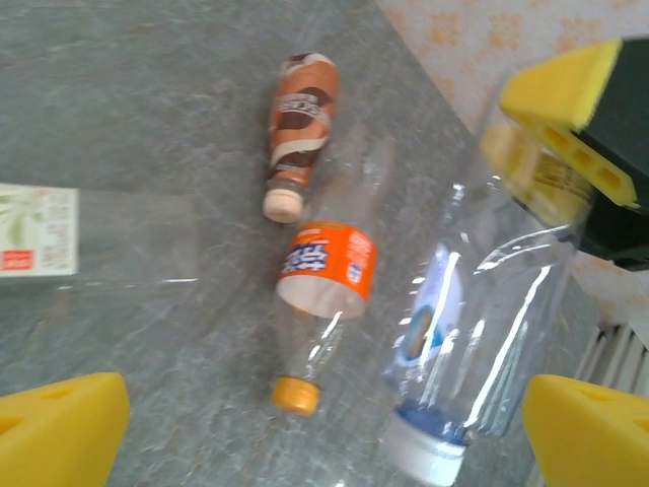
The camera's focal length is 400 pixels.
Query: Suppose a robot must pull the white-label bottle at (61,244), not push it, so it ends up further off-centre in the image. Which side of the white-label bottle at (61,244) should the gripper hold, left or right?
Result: left
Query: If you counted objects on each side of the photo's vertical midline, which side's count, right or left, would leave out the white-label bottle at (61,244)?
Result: right
